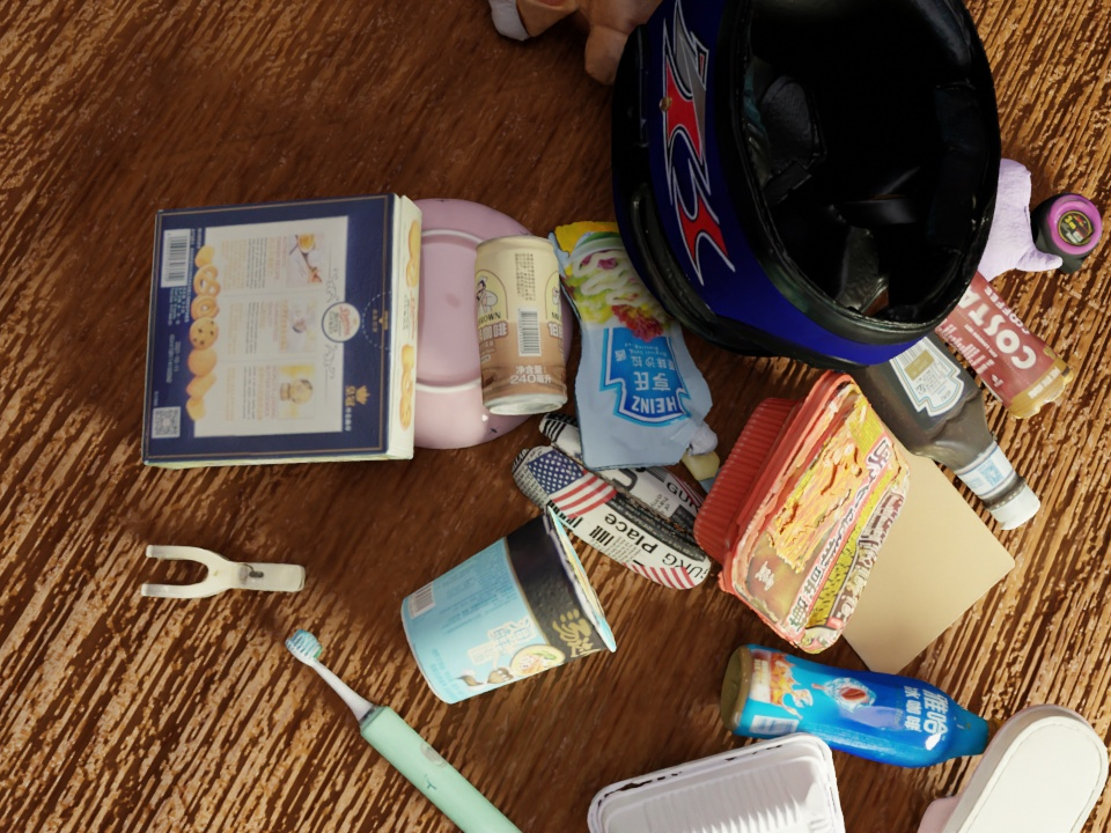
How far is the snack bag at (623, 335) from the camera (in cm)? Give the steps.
Opposite edges: (613, 222), (651, 467)
True size across the view: about 18.1 cm
Size in the image = sqrt((651 - 613)^2 + (467 - 222)^2) = 248 px
Focal length: about 1060 px
Depth = focal length * true size / size in the image = 1060 * 18.1 / 248 = 77.4 cm
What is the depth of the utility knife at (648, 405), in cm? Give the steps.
Opposite edges: (620, 325), (620, 469)
True size across the view: about 10.9 cm
Size in the image = 469 - 325 = 144 px
Depth = focal length * true size / size in the image = 1060 * 10.9 / 144 = 80.2 cm
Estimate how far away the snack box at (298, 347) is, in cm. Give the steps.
Opposite edges: (148, 331), (417, 331)
True size across the view: about 18.5 cm
Size in the image = 417 - 148 = 269 px
Depth = focal length * true size / size in the image = 1060 * 18.5 / 269 = 72.9 cm
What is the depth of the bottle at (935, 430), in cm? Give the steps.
Opposite edges: (895, 356), (1022, 525)
True size across the view: about 16.5 cm
Size in the image = sqrt((1022 - 895)^2 + (525 - 356)^2) = 211 px
Depth = focal length * true size / size in the image = 1060 * 16.5 / 211 = 82.9 cm
